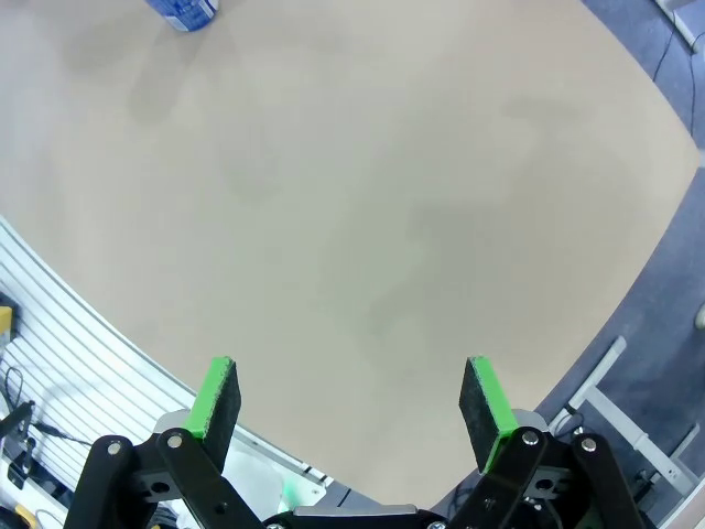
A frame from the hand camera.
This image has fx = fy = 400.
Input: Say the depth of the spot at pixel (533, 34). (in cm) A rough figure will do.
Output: about 33 centimetres
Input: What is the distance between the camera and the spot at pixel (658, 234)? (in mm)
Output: about 371 millimetres
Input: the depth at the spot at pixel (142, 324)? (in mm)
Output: about 384 millimetres
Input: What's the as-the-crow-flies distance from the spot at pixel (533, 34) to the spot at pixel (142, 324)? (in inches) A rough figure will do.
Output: about 20 inches
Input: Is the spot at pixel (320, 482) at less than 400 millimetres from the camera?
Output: no
